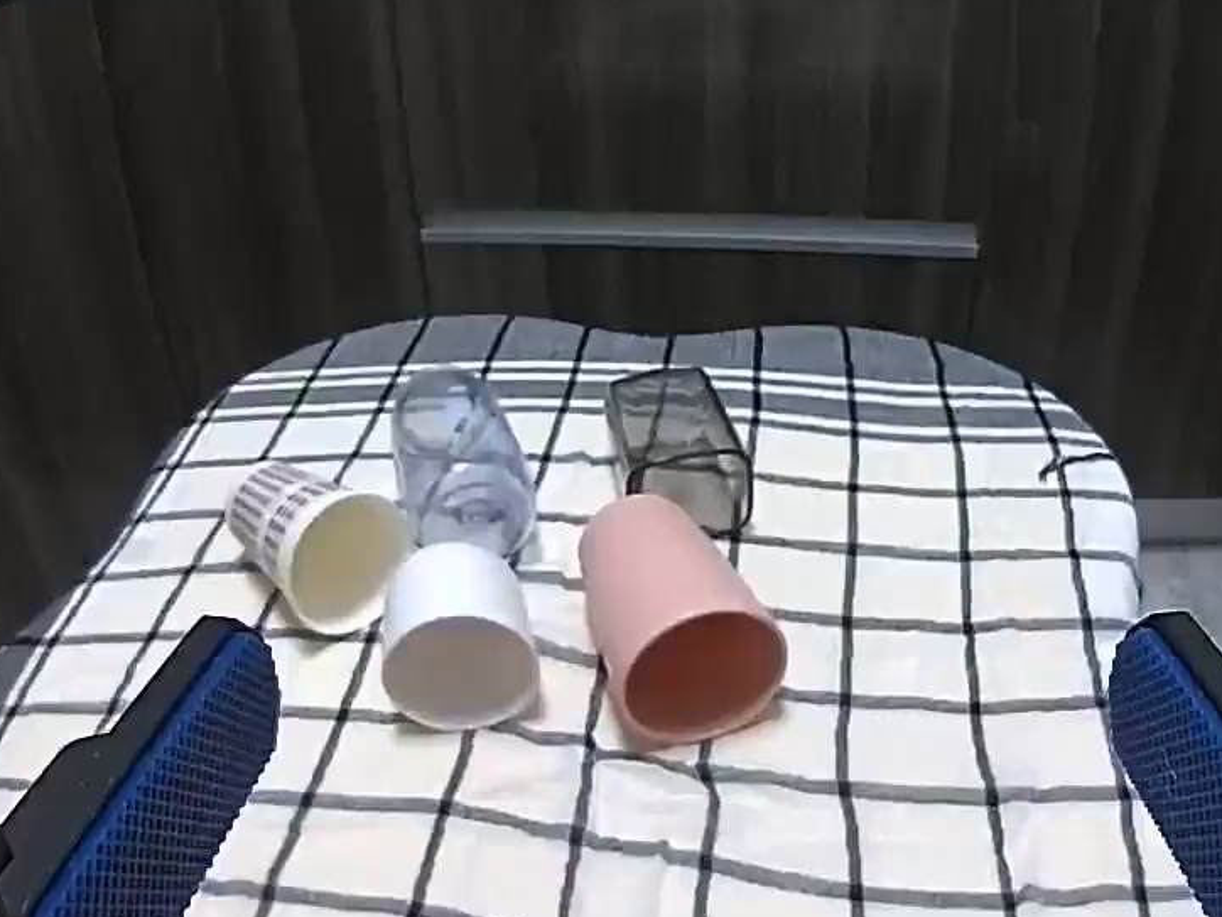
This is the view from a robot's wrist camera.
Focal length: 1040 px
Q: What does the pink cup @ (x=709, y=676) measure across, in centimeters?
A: roughly 6.8 centimeters
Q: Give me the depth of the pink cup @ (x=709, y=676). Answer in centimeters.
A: roughly 43.6 centimeters
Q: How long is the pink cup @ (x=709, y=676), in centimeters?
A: roughly 11.6 centimeters
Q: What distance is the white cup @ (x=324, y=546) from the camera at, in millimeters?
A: roughly 463 millimeters
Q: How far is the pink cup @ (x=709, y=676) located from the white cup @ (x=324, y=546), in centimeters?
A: roughly 19.0 centimeters
